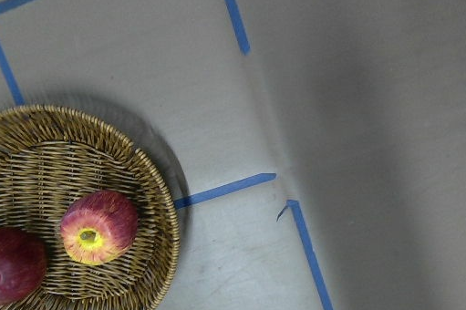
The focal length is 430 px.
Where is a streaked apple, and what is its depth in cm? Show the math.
Pixel: (100, 223)
Edge pixels: (85, 196), (113, 258)
Size in pixels = sqrt((113 - 85)^2 + (258 - 196)^2) = 68 px
True size ≈ 6.3 cm
Distance from the camera = focal length * true size / size in pixels = 430 * 6.3 / 68 = 39.8 cm
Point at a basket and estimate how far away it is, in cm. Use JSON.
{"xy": [33, 158], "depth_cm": 43.8}
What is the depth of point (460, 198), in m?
0.427
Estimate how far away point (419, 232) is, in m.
0.439
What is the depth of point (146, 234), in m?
0.448
